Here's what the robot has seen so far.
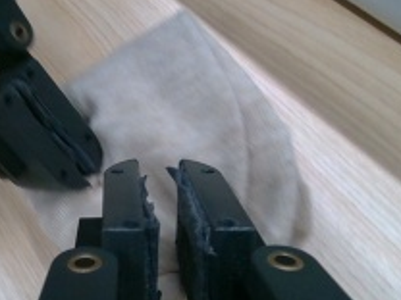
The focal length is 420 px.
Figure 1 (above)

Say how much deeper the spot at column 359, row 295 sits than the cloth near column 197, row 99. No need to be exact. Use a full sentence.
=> Behind the cloth near column 197, row 99, at a greater camera distance, sits the spot at column 359, row 295, by 26 mm.
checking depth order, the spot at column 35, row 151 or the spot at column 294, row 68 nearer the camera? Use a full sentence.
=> The nearer to the camera, of the spot at column 35, row 151 and the spot at column 294, row 68, is the spot at column 35, row 151.
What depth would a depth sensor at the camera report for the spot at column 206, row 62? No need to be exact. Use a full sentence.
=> The estimated depth of the spot at column 206, row 62 from the camera is 109 mm.
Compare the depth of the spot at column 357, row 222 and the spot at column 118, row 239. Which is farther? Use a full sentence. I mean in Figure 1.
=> Between the spot at column 357, row 222 and the spot at column 118, row 239, the greater distance from the camera belongs to the spot at column 357, row 222.
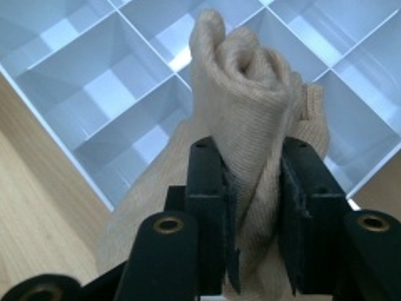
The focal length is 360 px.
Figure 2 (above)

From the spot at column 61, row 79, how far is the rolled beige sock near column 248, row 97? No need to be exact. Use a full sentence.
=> From the spot at column 61, row 79 to the rolled beige sock near column 248, row 97 it is 212 mm.
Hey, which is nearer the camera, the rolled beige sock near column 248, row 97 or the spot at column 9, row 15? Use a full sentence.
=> Of the rolled beige sock near column 248, row 97 and the spot at column 9, row 15, the lower depth value goes to the rolled beige sock near column 248, row 97.
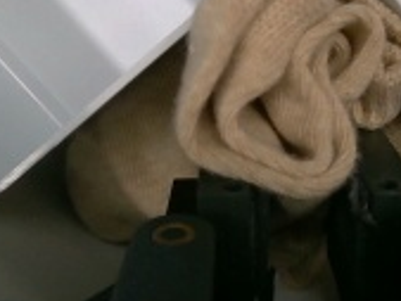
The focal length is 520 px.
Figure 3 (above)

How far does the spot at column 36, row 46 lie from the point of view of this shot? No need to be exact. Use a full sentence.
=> The camera depth at the spot at column 36, row 46 is 133 mm.
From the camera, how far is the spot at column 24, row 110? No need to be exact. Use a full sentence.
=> The camera sees the spot at column 24, row 110 at a depth of 137 mm.
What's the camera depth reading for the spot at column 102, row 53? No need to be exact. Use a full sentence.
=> From where the picture was taken, the spot at column 102, row 53 is about 134 mm away.
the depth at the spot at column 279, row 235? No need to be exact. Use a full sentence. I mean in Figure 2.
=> The estimated depth of the spot at column 279, row 235 from the camera is 91 mm.
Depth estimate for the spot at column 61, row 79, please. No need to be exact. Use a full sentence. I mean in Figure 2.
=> Looking through the camera, the spot at column 61, row 79 is about 260 mm away.
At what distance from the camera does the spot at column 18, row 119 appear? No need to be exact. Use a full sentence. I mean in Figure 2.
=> The distance between the camera and the spot at column 18, row 119 comes out to 283 mm.
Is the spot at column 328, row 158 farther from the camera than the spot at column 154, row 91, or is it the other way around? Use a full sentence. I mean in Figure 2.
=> For the spot at column 328, row 158 versus the spot at column 154, row 91, the deeper object is the spot at column 328, row 158.
